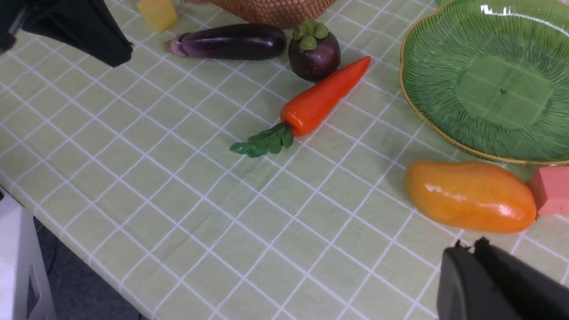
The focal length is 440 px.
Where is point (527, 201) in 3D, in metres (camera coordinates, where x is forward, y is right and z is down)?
(0.393, 0.220, 0.038)

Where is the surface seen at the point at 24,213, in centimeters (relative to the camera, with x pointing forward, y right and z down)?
(51.1, -29.5, 6.1)

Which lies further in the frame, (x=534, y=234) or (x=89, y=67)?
(x=89, y=67)

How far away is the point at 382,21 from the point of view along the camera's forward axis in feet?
1.982

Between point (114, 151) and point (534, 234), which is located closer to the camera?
point (534, 234)

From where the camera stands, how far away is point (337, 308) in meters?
0.408

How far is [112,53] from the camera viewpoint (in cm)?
35.6

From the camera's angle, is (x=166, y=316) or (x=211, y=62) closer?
(x=166, y=316)

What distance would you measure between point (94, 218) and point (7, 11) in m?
0.267

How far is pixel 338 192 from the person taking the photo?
47.3cm

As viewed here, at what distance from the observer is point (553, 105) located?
0.501 meters

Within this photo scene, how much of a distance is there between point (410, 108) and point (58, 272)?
4.252 ft

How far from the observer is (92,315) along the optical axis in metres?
1.315

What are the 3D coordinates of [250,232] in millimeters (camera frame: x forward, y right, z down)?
(458, -35, 76)

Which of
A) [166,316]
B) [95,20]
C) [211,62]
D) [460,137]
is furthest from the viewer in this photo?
[211,62]

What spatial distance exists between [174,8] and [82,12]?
0.324 m

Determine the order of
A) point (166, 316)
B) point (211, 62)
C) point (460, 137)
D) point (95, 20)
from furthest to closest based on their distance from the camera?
point (211, 62)
point (460, 137)
point (166, 316)
point (95, 20)

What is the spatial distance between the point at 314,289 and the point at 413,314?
94 mm

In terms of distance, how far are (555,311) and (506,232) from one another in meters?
0.365

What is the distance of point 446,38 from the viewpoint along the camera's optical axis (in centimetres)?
54.8

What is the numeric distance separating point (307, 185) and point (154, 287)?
188mm

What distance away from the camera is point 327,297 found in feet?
1.358

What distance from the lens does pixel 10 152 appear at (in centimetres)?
55.0
